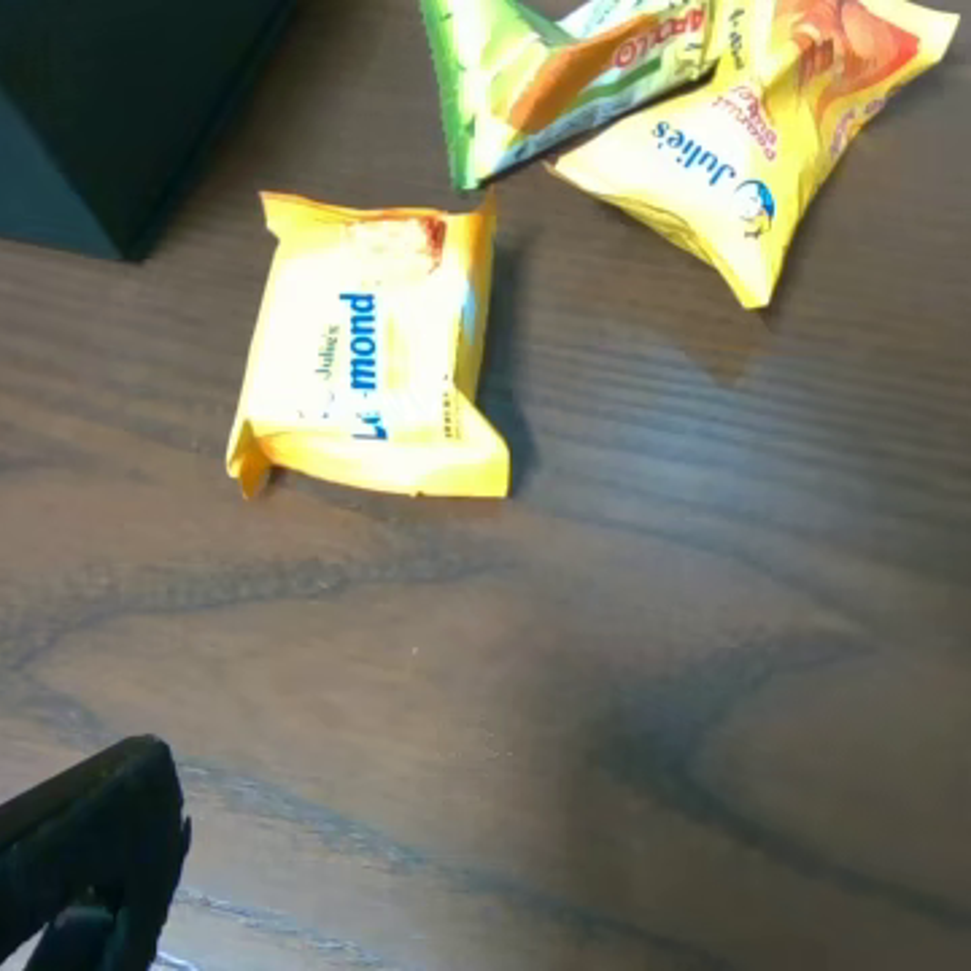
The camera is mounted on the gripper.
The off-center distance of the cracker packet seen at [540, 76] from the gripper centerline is 1.4cm left.
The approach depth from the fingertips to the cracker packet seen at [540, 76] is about 17.9cm.
